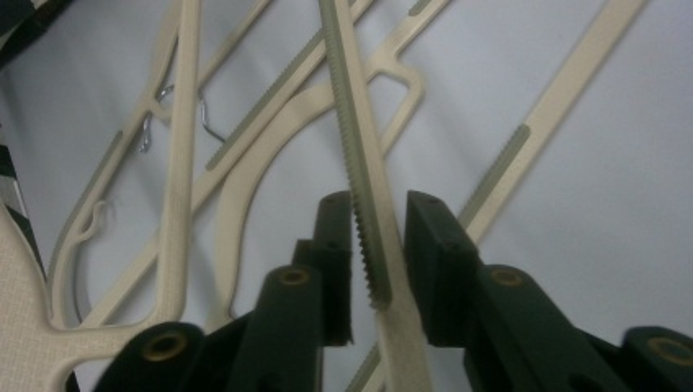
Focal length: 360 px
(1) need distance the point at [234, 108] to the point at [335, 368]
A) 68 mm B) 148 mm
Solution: B) 148 mm
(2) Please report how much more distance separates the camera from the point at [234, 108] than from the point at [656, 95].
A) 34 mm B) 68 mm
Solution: B) 68 mm
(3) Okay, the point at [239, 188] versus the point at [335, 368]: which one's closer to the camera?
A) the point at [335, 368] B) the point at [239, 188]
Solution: A) the point at [335, 368]
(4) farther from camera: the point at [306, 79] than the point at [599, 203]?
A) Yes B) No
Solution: A) Yes
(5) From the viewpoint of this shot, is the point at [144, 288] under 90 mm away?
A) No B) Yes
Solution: A) No
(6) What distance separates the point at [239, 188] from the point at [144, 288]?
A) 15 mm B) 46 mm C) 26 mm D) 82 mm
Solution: D) 82 mm
